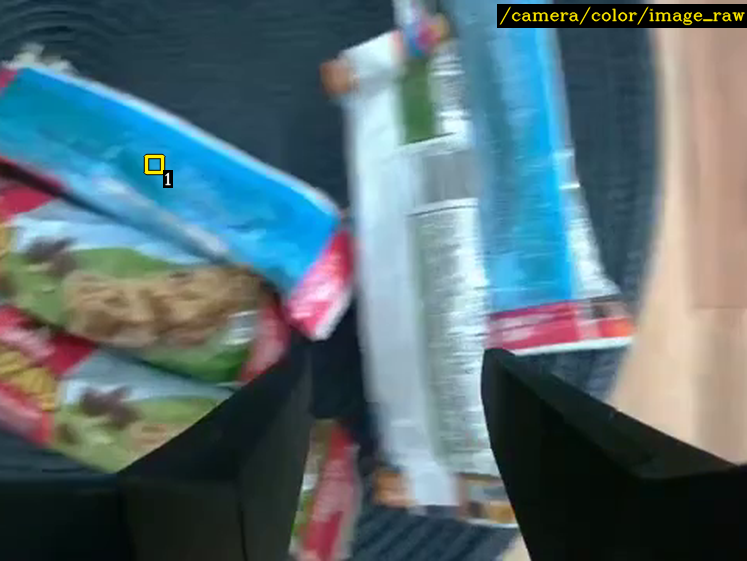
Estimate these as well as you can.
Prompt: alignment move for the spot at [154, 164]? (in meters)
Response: left 0.063m / up 0.038m

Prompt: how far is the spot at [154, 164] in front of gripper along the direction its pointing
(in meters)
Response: roughly 0.042m

